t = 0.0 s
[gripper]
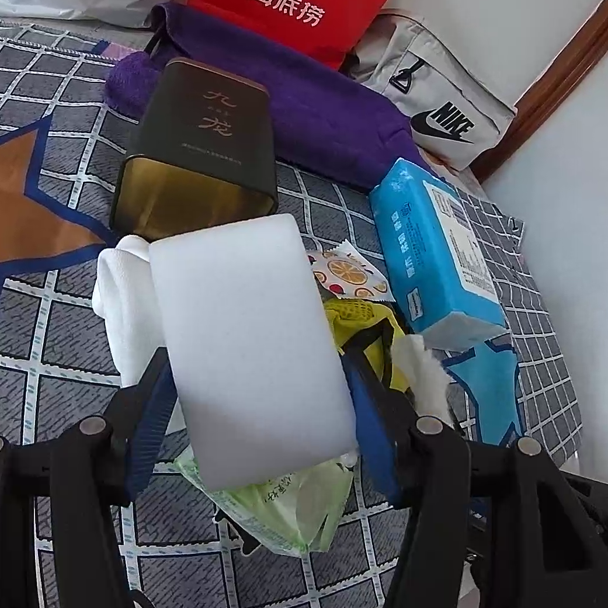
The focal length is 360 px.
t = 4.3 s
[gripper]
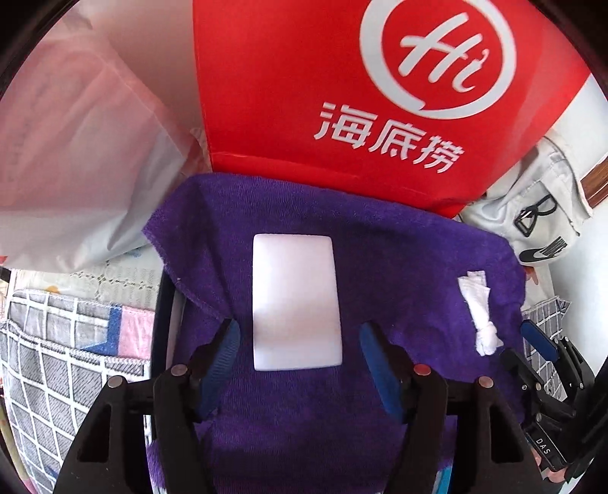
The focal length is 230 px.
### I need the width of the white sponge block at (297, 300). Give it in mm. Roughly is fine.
49 mm

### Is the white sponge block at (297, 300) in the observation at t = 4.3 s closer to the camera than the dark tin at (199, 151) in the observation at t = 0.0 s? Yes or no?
yes

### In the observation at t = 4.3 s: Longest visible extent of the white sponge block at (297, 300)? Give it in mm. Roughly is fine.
79 mm

